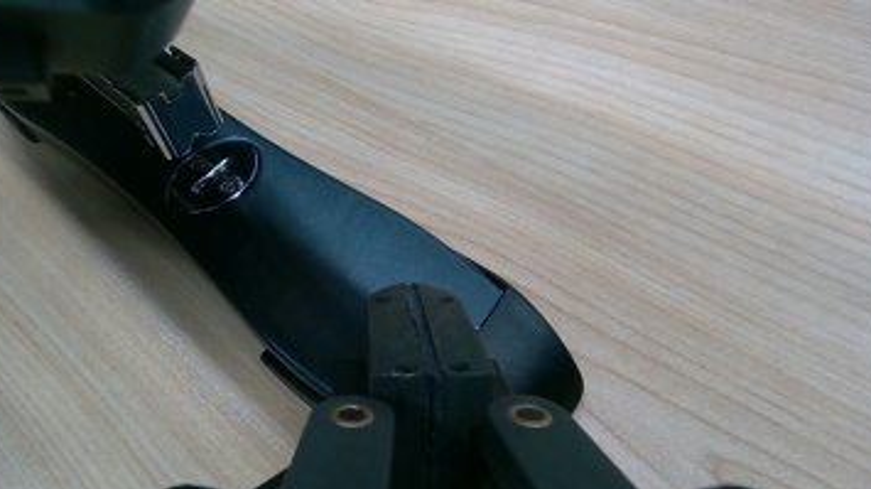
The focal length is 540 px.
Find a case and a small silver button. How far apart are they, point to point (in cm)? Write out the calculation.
Case: pixel (337, 259), depth ≈ 13.1 cm
Small silver button: pixel (214, 175), depth ≈ 14.6 cm
Gap across the image ≈ 4.2 cm
Depth gap = 14.6 − 13.1 = 1.5 cm
Straight-line distance = √(gap across the image² + depth gap²) = √(4.2² + 1.5²) = 4.5 cm
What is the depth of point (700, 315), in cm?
12.7
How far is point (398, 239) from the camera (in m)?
0.131
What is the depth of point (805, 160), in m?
0.145
